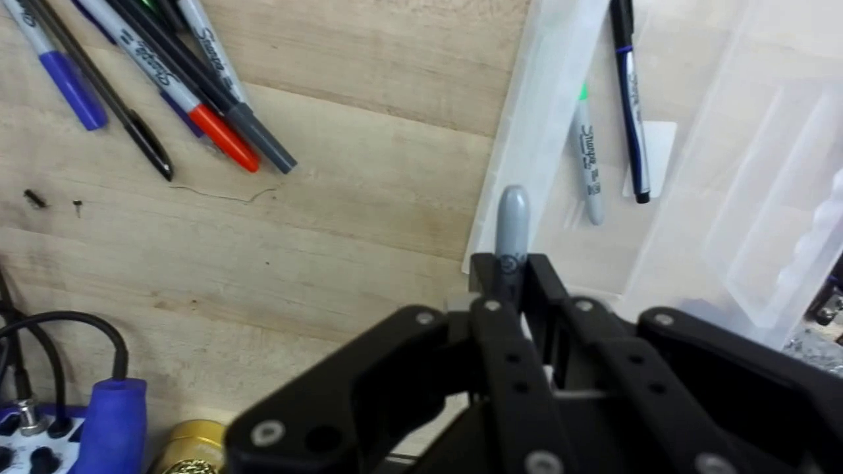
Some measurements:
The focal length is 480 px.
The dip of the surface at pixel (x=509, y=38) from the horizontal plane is 0°.
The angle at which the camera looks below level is 66°.
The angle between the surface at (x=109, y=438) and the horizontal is 35°.
